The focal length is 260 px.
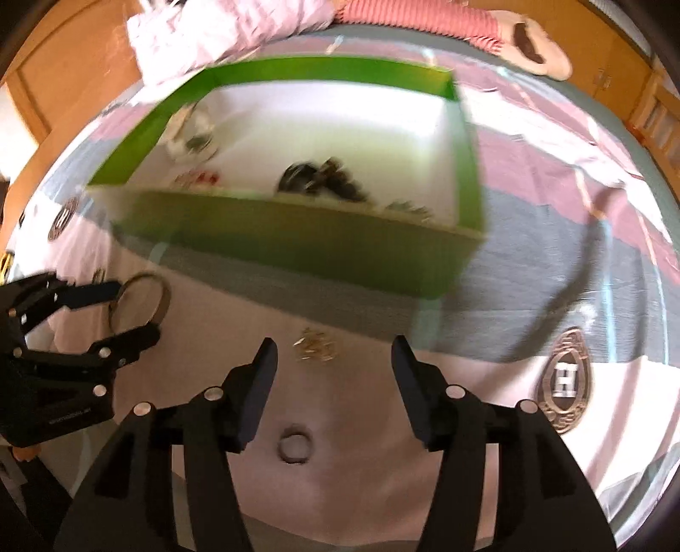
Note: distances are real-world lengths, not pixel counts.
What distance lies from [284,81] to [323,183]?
15.8 centimetres

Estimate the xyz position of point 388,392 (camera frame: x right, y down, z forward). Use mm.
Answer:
(30, 66, 136)

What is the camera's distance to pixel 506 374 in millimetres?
130

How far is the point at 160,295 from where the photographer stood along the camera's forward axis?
0.541ft

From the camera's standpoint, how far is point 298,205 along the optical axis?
0.103 metres

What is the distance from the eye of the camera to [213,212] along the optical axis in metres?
0.122

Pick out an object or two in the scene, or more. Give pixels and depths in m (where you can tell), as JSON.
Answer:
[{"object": "small gold ornament", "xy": [315, 343], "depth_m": 0.149}, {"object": "dark ring", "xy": [294, 445]}]

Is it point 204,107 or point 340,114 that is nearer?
point 204,107

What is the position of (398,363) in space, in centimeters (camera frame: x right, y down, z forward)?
(2.7, 3.7, 10.5)

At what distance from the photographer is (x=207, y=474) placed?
0.042 meters

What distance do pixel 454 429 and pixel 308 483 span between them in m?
0.103

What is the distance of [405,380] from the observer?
9.6 cm

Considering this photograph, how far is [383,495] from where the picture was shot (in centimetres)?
10.8

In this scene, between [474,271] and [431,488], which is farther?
[474,271]

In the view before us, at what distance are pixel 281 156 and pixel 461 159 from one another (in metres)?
0.156

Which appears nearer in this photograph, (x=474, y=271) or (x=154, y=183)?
(x=474, y=271)

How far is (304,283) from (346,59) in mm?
218

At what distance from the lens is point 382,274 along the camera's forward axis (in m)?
0.141
